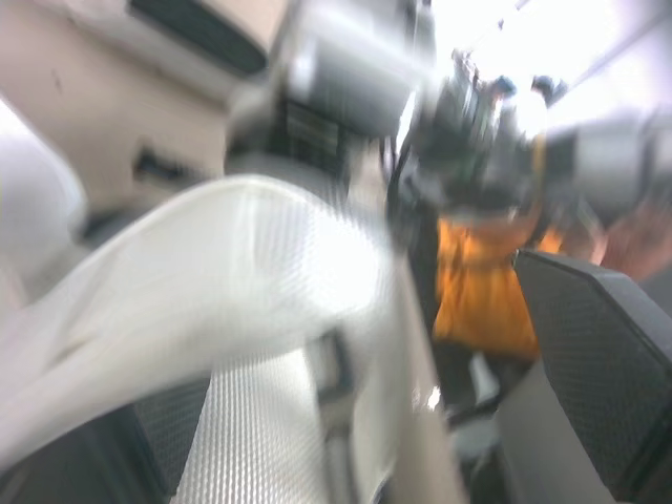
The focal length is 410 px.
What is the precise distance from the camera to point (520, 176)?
1.041ft

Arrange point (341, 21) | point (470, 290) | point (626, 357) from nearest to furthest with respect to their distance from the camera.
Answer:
1. point (626, 357)
2. point (341, 21)
3. point (470, 290)

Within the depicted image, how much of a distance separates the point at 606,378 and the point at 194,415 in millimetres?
76

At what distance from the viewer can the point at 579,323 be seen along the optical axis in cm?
7.4

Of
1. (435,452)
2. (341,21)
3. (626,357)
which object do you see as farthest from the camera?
(435,452)

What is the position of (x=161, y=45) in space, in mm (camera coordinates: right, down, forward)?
(-118, -134, 271)

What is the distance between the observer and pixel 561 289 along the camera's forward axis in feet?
0.265

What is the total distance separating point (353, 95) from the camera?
116 mm

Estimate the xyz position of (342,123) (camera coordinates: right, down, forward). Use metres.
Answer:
(0.001, -0.040, 0.131)

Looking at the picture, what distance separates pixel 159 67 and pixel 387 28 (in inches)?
8.81

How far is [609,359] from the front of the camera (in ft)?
0.217

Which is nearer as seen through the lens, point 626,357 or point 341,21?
point 626,357

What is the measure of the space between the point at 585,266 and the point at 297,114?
0.094 metres

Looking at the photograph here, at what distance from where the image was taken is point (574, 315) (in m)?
0.076

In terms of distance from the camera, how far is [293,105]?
0.131 metres

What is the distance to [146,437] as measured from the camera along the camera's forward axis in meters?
0.070

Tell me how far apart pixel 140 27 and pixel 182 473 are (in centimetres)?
27.8

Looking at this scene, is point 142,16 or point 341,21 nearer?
point 341,21

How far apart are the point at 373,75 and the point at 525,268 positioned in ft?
0.209

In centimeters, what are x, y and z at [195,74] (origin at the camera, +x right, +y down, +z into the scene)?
(-10.0, -12.2, 28.8)

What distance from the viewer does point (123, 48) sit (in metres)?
0.265

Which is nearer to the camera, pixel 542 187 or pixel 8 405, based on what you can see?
pixel 8 405
